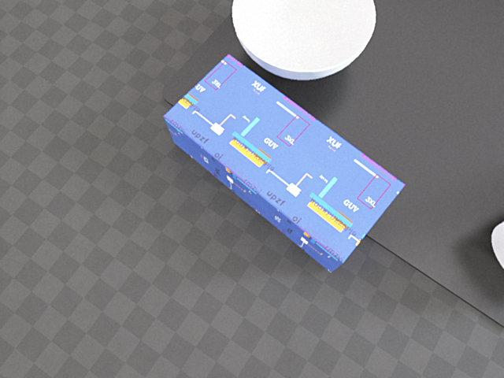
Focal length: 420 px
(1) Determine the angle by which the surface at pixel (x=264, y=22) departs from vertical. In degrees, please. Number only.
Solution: 49
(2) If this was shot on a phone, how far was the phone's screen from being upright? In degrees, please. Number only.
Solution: 71
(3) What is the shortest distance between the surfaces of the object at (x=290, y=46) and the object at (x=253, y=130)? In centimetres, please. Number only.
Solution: 1.0
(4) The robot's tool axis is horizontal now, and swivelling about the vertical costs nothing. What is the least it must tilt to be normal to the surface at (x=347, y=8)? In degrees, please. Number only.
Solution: 35
